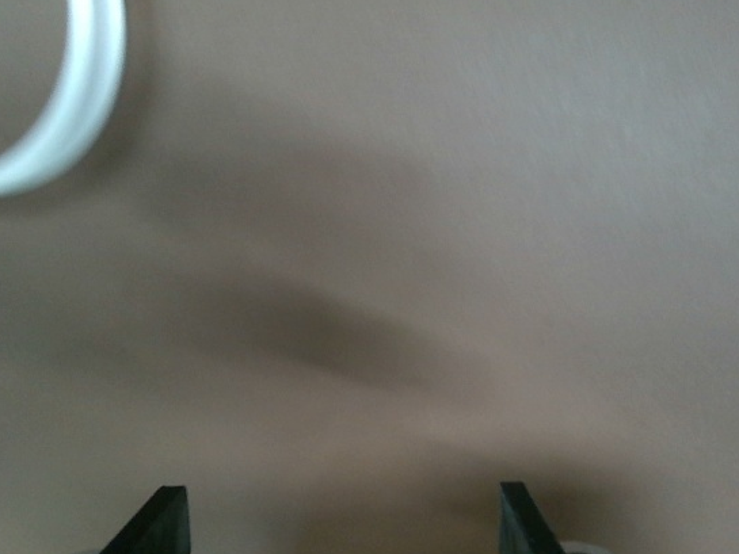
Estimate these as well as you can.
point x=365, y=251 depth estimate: 23.5 centimetres
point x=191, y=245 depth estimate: 23.9 centimetres
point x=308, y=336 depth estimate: 24.8 centimetres
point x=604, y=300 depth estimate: 23.4 centimetres
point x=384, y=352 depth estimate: 24.8 centimetres
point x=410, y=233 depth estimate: 23.1 centimetres
